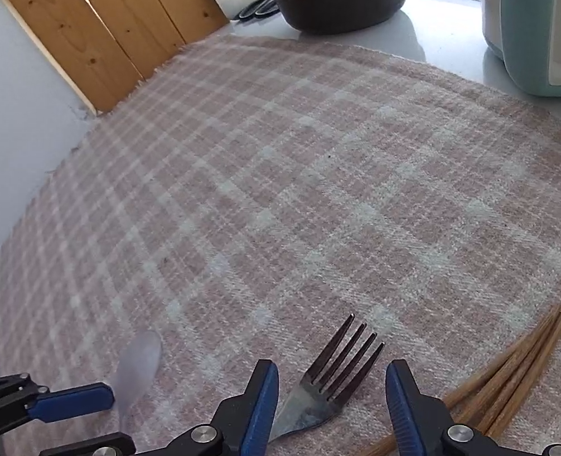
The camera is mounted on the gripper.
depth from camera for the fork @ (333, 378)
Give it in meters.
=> Around 0.140 meters.
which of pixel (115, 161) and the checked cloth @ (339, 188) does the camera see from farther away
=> Pixel (115, 161).
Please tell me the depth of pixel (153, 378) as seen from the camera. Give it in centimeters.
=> Around 18.1 centimeters.
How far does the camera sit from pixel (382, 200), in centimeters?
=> Around 18.5 centimeters.
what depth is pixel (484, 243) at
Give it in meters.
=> Around 0.146 meters.
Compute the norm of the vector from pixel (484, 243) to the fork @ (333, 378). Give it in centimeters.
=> Around 9.8 centimeters.
